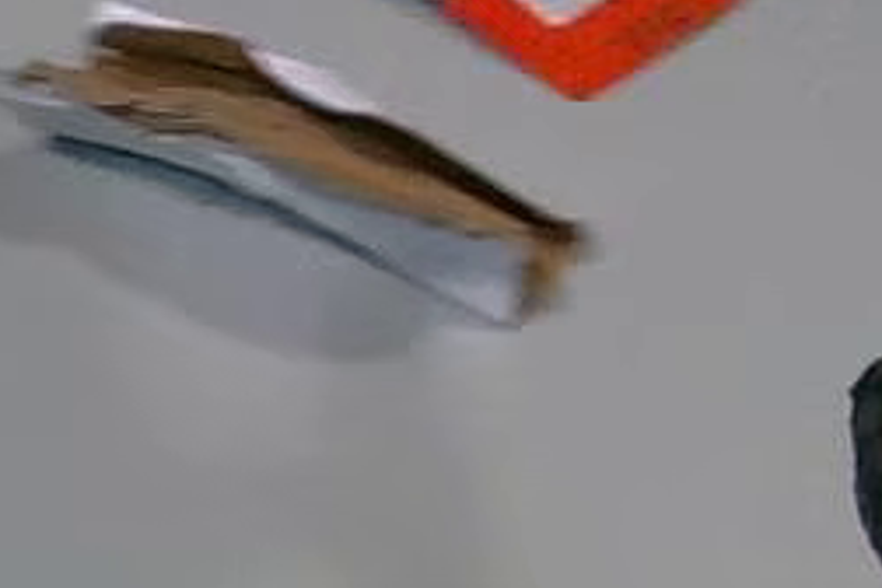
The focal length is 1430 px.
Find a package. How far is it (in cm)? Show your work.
Pixel: (183, 96)
Edges: (85, 60), (569, 264)
Span in the image = sqrt((569 - 85)^2 + (264 - 60)^2) = 525 px
Real span: about 8.8 cm
Depth = focal length * real span / span in the image = 1430 * 8.8 / 525 = 24.0 cm
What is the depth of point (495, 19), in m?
0.277
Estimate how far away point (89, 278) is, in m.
0.228
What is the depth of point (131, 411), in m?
0.208
